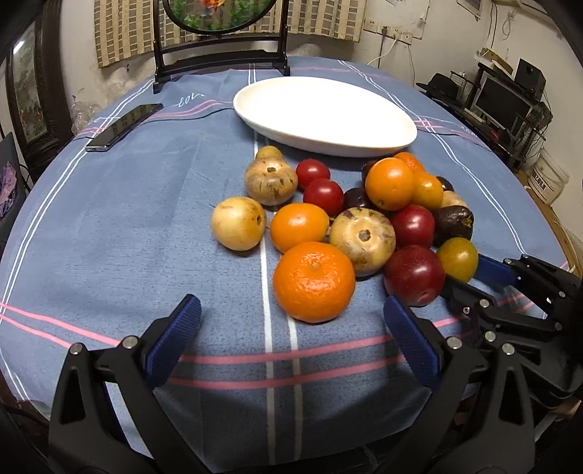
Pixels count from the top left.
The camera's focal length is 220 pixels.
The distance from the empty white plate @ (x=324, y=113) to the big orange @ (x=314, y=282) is 28.1cm.
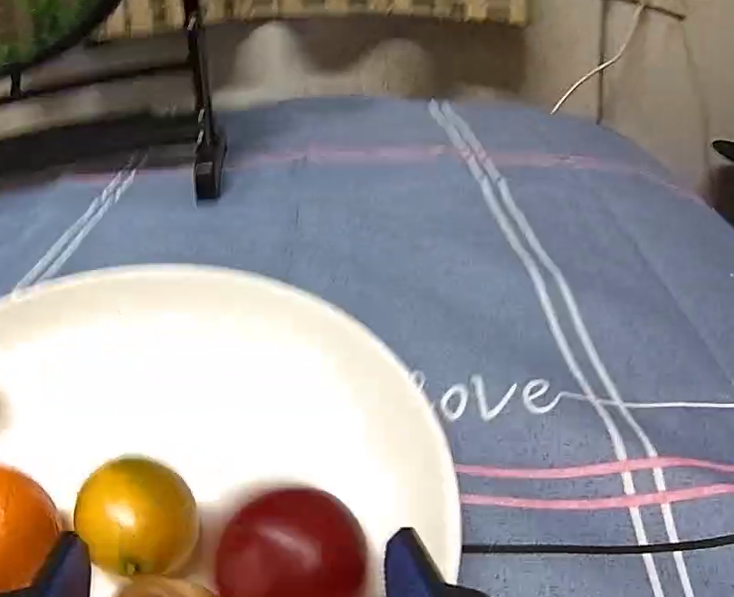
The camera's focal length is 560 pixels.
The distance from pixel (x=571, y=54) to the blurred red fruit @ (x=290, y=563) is 114.7cm.
